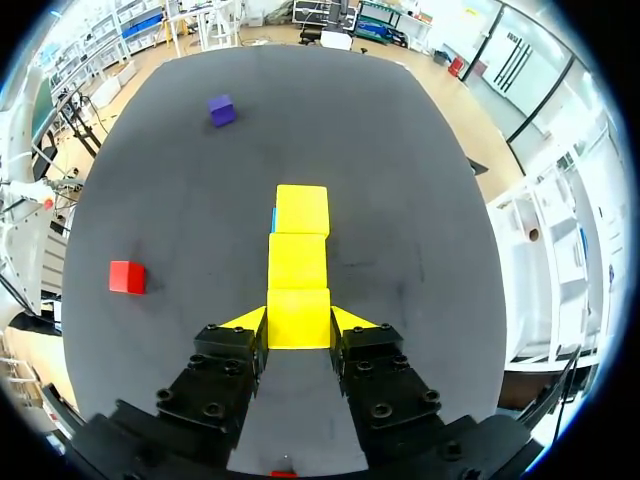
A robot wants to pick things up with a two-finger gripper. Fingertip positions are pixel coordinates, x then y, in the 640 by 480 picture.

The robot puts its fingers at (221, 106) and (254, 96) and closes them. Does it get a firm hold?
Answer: No

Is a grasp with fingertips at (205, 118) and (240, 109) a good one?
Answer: Yes

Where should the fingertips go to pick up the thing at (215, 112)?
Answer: [[204, 120], [239, 108]]

